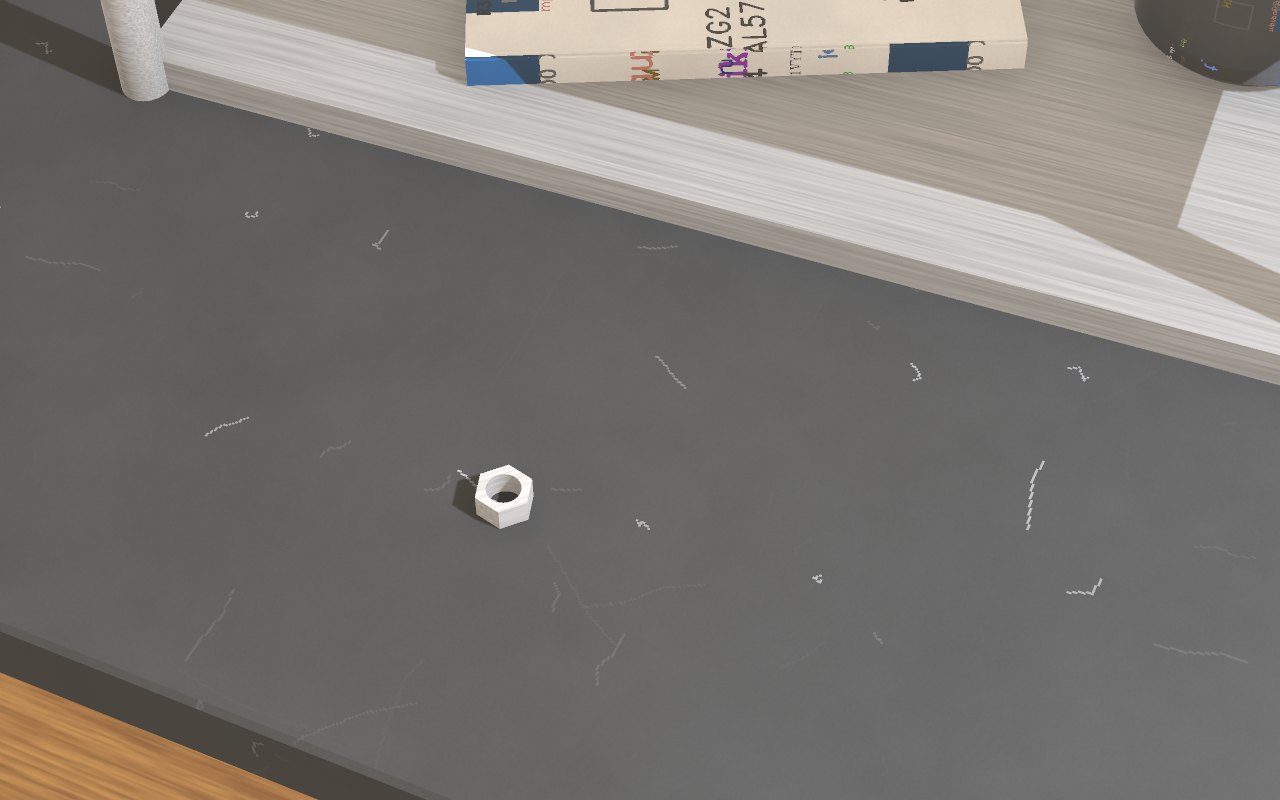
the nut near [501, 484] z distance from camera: 74.5 cm
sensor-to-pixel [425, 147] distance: 83.7 cm
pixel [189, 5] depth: 87.4 cm
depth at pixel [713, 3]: 85.1 cm
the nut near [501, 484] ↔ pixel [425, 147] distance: 14.9 cm
